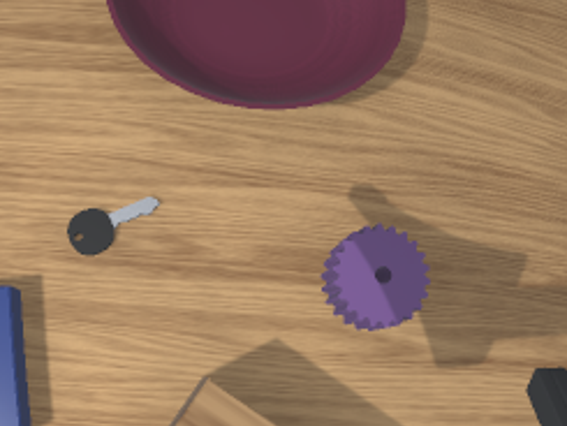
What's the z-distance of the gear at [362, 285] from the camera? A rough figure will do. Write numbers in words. two hundred sixty-three millimetres
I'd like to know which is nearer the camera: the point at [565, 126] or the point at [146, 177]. the point at [146, 177]
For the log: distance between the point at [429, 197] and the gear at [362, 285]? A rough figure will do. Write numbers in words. seventy-four millimetres
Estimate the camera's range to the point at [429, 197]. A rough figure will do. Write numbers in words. three hundred seven millimetres
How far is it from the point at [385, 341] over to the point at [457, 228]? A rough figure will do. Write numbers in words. seventy-five millimetres
